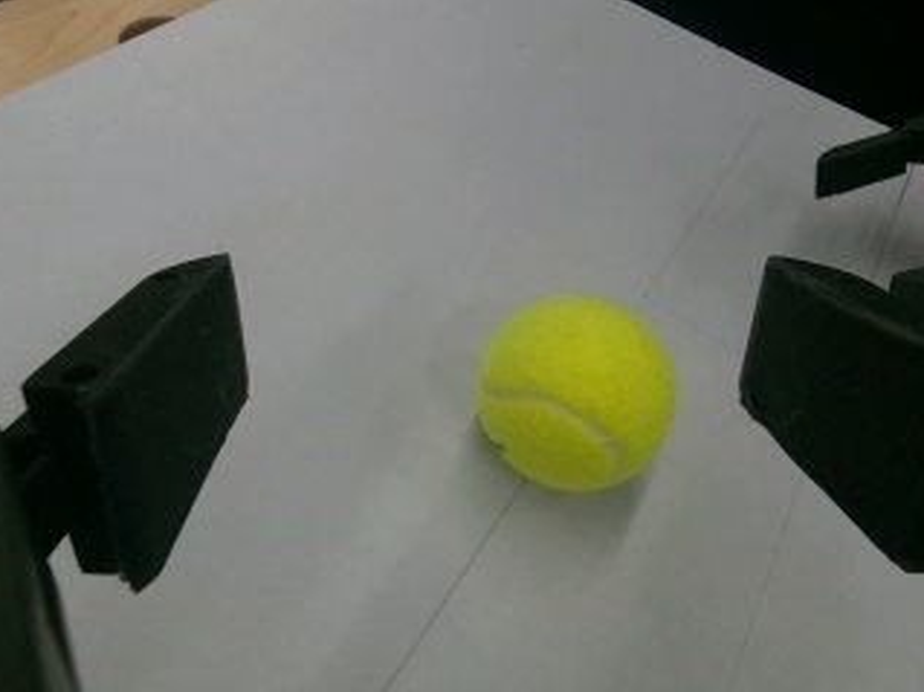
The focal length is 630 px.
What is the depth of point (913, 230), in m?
0.36
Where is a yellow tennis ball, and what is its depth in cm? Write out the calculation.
Pixel: (574, 372)
Edge pixels: (481, 374), (674, 413)
Size in pixels = sqrt((674 - 481)^2 + (413 - 374)^2) = 197 px
True size ≈ 6.3 cm
Depth = focal length * true size / size in pixels = 630 * 6.3 / 197 = 20.1 cm
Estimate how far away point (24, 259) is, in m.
0.25
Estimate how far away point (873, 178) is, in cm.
31.2
